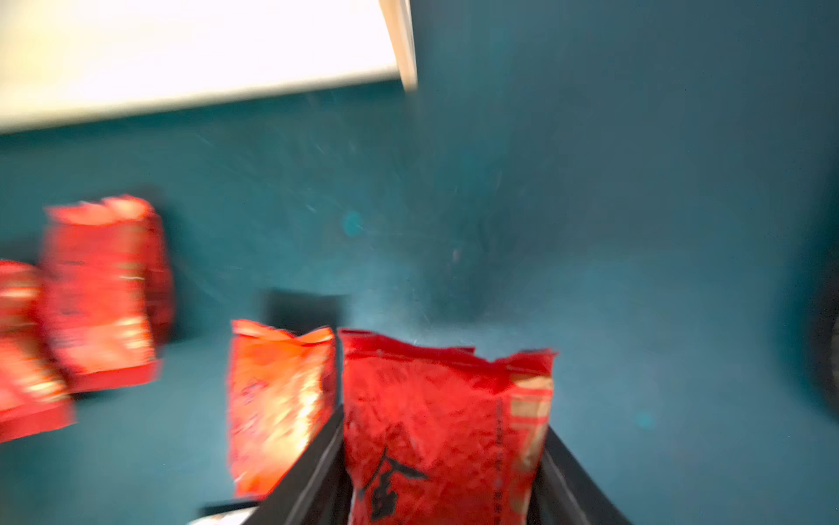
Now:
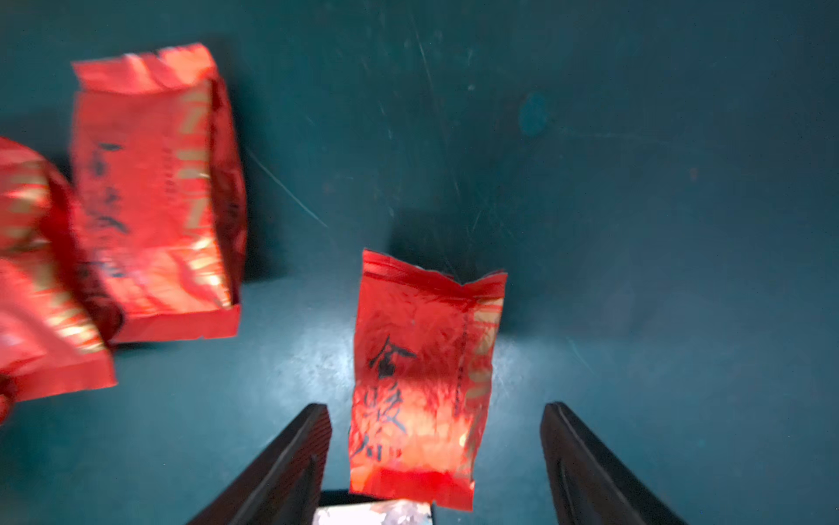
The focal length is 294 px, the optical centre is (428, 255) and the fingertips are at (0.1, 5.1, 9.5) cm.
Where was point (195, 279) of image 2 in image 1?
[126, 345]
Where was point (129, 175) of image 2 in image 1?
[85, 278]
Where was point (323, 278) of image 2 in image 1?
[222, 338]
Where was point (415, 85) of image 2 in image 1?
[277, 209]
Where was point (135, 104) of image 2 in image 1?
[89, 232]
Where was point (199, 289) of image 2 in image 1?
[128, 352]
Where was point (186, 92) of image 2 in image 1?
[123, 225]
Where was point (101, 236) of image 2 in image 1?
[65, 319]
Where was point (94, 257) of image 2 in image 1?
[59, 333]
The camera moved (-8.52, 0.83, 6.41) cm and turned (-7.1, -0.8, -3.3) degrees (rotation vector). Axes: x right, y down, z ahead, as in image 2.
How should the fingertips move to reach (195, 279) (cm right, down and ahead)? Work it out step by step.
Match in image 1: (126, 345)
Lens distortion: small
Corrected for the turn = (126, 345) rotated by (7.1, 0.8, 3.3) degrees = (138, 289)
Shift in x = 138 - 195 = -57 px
Pixels from centre = 138 - 428 = -290 px
Depth = (focal length * move right - pixels from centre * move ahead) / shift = (294 * (-8.52) - (-290) * 6.41) / (-57) = (-2504.88 - (-1858.9)) / (-57) = -645.98 / (-57) = 11.3 cm
Right of the camera = (x - centre x) * depth / focal length = (195 - 428) * 11.3 / 294 = -9.0 cm
Down from the camera = (y - centre y) * depth / focal length = (279 - 255) * 11.3 / 294 = 0.9 cm
Offset = (right, down, depth) - fingertips = (-9.0, 0.9, 11.3) - (0.1, 5.1, 9.5) = (-9.1, -4.2, 1.8) cm
Would the fingertips close on that exact spot? no
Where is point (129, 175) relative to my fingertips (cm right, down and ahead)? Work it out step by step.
Match in image 1: (85, 278)
Lens distortion: small, but non-square pixels can throw off triangulation
Depth: about 10.4 cm
Right of the camera: about -10.6 cm
Down from the camera: about -2.6 cm
Offset = (right, down, depth) - fingertips = (-10.6, -2.6, 10.4) - (0.1, 5.1, 9.5) = (-10.7, -7.7, 0.9) cm
Would the fingertips close on that exact spot? no
